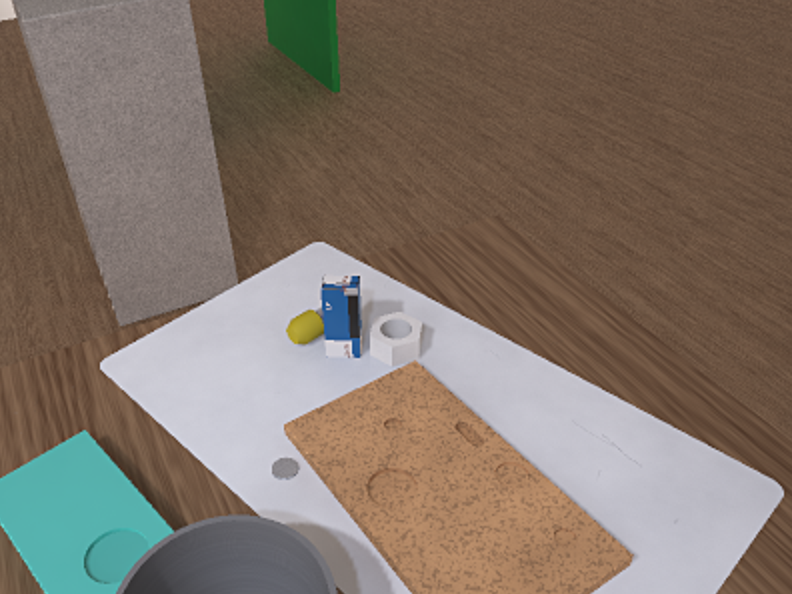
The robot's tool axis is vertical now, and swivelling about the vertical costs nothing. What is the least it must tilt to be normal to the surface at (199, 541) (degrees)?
85 deg
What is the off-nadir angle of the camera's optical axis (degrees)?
53 deg
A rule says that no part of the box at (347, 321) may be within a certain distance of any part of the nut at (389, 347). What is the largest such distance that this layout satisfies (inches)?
0.3 inches
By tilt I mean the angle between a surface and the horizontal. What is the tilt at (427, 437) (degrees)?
0 deg
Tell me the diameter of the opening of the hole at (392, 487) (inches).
1.3 inches
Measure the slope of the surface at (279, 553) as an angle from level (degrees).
81 deg
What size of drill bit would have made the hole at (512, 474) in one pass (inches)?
0.9 inches
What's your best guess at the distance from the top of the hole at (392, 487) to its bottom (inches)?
0.2 inches
